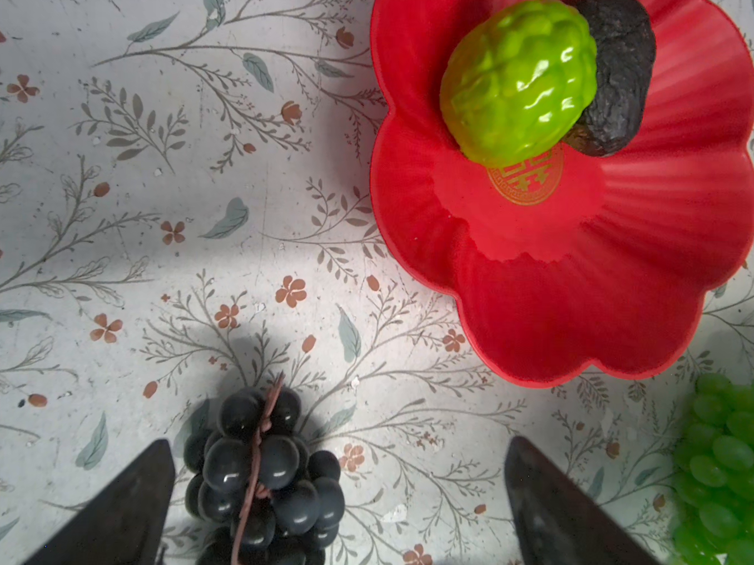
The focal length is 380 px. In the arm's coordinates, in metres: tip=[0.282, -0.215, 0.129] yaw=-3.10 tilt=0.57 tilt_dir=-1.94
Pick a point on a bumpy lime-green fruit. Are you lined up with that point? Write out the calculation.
Bumpy lime-green fruit: pixel (520, 75)
Spot straight below the gripper: (281, 356)
Gap right in the image ≈ 0.099 m
Gap up in the image ≈ 0.126 m
Image right, in the arm's axes = (cos(yaw), sin(yaw)) = (cos(-3.10), sin(-3.10)) = (-0.999, -0.042)
Image up, in the arm's axes = (-sin(yaw), cos(yaw)) = (0.042, -0.999)
Move = gap right * image right + gap up * image up = 0.099 * (-0.999, -0.042) + 0.126 * (0.042, -0.999) = (-0.094, -0.130) m
Goal = tip + move = (0.282, -0.215) + (-0.094, -0.130) = (0.188, -0.345) m
Distance to move = sqrt((-0.094)^2 + (-0.130)^2) = 0.160 m
Lined up (within 0.02 m)? 0.160 >= 0.02, so no
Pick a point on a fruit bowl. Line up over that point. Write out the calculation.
Fruit bowl: pixel (579, 251)
Spot straight below the gripper: (281, 356)
Gap right in the image ≈ 0.197 m
Gap up in the image ≈ 0.054 m
Image right, in the arm's axes = (cos(yaw), sin(yaw)) = (cos(-3.10), sin(-3.10)) = (-0.999, -0.042)
Image up, in the arm's axes = (-sin(yaw), cos(yaw)) = (0.042, -0.999)
Move = gap right * image right + gap up * image up = 0.197 * (-0.999, -0.042) + 0.054 * (0.042, -0.999) = (-0.195, -0.062) m
Goal = tip + move = (0.282, -0.215) + (-0.195, -0.062) = (0.087, -0.277) m
Distance to move = sqrt((-0.195)^2 + (-0.062)^2) = 0.205 m
Already lined up (within 0.02 m)? 0.205 >= 0.02, so no
